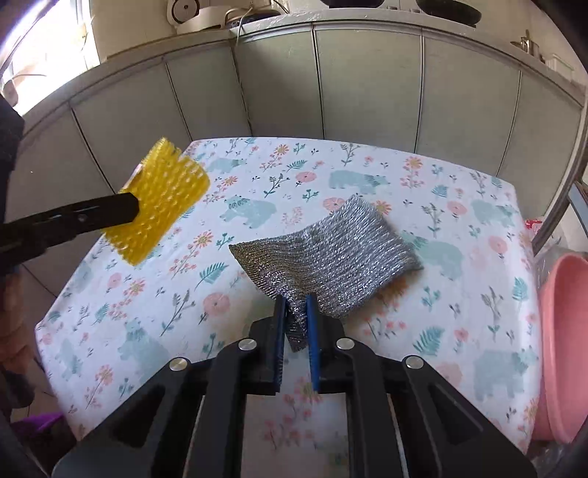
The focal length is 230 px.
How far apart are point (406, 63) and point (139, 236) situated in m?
0.87

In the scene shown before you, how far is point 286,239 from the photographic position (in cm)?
17.2

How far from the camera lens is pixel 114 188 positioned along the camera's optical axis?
0.49m

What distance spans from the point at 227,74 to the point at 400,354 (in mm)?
1050

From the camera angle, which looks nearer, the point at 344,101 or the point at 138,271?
the point at 138,271

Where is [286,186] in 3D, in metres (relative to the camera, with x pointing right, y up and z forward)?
(-0.009, 0.060, 0.239)

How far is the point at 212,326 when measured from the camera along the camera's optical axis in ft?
0.48

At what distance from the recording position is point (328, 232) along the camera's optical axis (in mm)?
176

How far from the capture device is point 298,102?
32.05 inches

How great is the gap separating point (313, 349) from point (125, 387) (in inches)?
6.28

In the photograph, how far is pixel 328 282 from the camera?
0.15m

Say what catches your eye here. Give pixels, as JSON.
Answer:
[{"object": "silver mesh cloth", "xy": [331, 254]}, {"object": "net", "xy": [162, 206]}]

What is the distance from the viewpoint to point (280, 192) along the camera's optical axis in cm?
23.5

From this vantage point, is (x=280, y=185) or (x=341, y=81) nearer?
(x=280, y=185)

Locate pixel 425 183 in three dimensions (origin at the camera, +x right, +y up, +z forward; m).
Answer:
(0.144, 0.065, 0.216)

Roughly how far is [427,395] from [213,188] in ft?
0.91

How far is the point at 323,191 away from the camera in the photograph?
0.23 metres

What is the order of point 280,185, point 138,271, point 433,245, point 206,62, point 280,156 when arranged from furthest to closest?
point 206,62 → point 280,156 → point 280,185 → point 138,271 → point 433,245
